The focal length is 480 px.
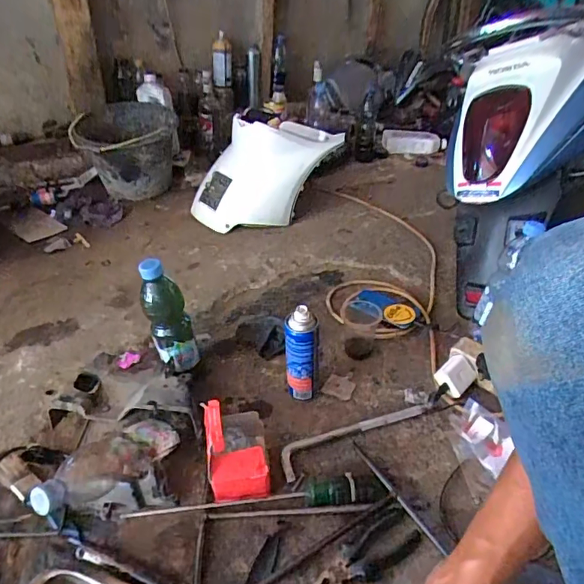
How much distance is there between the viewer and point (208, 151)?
153.4 cm

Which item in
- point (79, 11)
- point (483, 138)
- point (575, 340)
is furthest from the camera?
point (79, 11)

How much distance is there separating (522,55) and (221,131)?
3.102 feet

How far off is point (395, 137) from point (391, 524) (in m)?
1.359

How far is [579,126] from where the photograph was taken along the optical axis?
2.698ft

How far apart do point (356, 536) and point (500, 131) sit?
29.76 inches

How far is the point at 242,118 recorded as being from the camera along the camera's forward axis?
1195mm

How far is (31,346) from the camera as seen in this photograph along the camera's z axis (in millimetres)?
907

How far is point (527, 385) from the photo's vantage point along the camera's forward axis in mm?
257

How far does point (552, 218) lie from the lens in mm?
903

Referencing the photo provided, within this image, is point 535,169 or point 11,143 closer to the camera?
point 535,169

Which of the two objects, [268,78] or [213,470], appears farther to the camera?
[268,78]

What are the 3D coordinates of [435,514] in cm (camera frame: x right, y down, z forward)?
(18.8, 29.1, 62.7)

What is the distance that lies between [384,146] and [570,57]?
0.833 metres

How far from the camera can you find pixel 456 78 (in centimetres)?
164.0

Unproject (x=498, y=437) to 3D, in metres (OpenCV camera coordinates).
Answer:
(0.303, 0.214, 0.705)

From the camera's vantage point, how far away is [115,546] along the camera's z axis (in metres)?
0.622

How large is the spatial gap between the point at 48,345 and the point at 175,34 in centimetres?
114.4

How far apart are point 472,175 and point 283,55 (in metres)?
1.058

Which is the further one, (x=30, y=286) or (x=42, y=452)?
(x=30, y=286)

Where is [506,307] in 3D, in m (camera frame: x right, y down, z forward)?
(0.117, 0.009, 0.263)

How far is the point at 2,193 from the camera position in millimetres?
1325

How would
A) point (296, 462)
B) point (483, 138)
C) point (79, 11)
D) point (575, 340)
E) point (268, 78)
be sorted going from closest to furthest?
point (575, 340), point (296, 462), point (483, 138), point (79, 11), point (268, 78)
